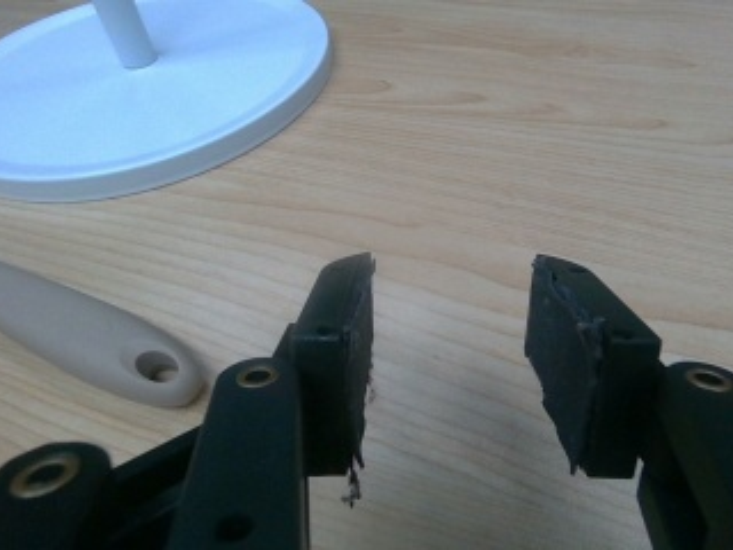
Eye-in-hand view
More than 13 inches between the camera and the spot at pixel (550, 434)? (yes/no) No.
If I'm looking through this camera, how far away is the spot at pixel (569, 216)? That's 7.3 inches.
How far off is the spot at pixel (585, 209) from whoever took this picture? 7.3 inches from the camera.
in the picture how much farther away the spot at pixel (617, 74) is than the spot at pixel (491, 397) By about 4.0 inches.
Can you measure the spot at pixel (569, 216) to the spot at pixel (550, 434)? It comes to 3.5 inches.
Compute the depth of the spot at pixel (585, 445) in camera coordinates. That's 3.0 inches.
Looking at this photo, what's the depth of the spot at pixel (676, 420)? Estimated at 2.5 inches.
